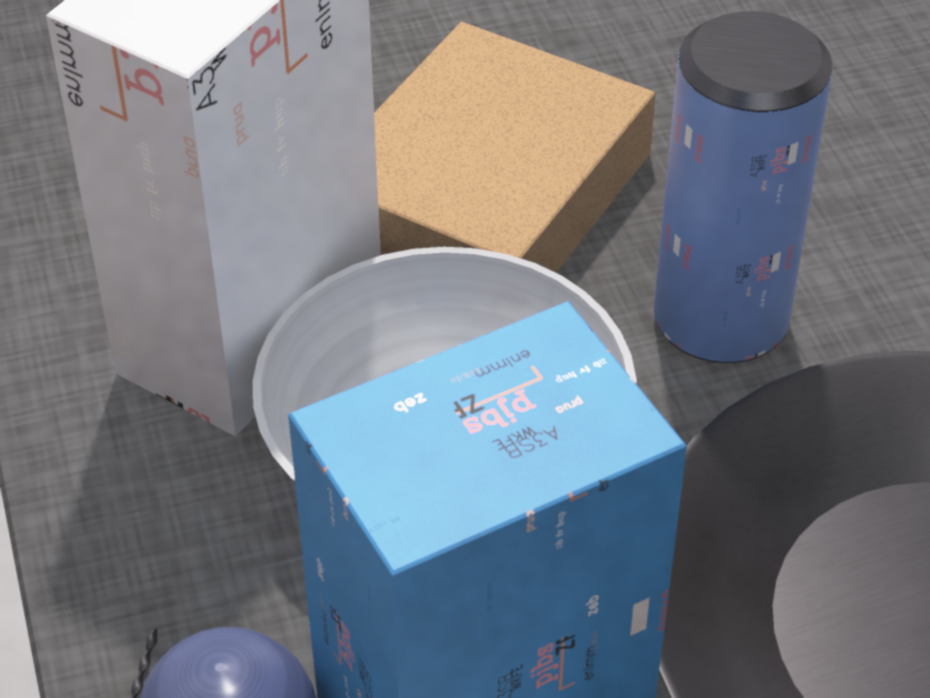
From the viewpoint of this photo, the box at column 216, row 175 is 652 millimeters away.
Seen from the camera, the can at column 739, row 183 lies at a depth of 692 millimeters.
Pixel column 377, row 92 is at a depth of 876 millimeters.
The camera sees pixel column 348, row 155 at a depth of 725 millimeters.
